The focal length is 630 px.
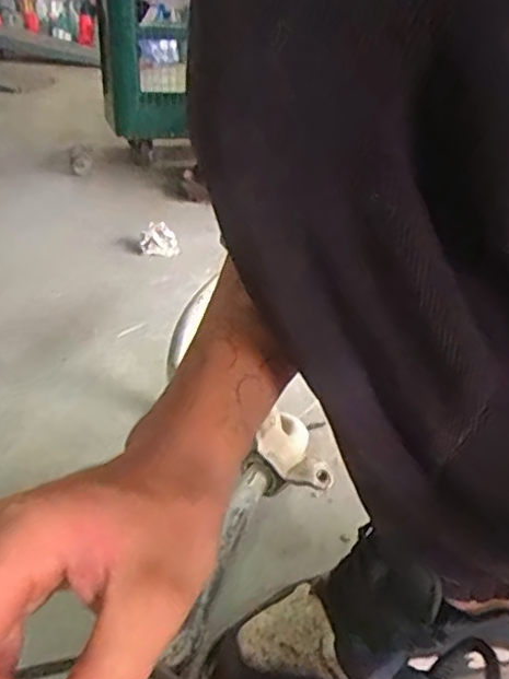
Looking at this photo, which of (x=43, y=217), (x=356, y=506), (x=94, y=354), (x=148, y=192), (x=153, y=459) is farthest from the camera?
(x=148, y=192)

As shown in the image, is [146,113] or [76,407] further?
[146,113]

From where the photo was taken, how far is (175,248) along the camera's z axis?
1.213 metres

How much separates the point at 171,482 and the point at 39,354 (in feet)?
2.220

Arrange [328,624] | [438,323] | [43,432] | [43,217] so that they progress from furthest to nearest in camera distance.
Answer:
[43,217]
[43,432]
[328,624]
[438,323]

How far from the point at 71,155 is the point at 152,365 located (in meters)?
1.102

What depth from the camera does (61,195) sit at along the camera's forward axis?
152.6 cm

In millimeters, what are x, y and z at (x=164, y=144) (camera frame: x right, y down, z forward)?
(-261, -565, 1870)

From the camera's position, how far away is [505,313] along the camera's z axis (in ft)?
0.638

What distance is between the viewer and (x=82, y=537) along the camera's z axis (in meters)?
0.196

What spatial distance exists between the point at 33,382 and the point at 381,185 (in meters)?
0.698

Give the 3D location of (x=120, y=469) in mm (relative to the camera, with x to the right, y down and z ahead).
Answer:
(-49, 48, 233)

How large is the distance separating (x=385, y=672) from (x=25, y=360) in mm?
612

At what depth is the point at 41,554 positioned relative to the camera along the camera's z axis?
18.8 cm

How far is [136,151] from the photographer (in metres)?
1.812

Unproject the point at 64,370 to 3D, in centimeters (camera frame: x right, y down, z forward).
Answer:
(-24.6, 4.0, 82.3)

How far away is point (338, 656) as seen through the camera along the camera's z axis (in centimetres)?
40.8

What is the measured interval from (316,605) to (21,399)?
469mm

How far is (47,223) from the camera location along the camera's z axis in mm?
1402

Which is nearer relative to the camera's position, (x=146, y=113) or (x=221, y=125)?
(x=221, y=125)

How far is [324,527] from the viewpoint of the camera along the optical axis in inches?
23.11

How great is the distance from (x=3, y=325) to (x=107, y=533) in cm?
79.3

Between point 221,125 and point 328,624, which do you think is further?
point 328,624
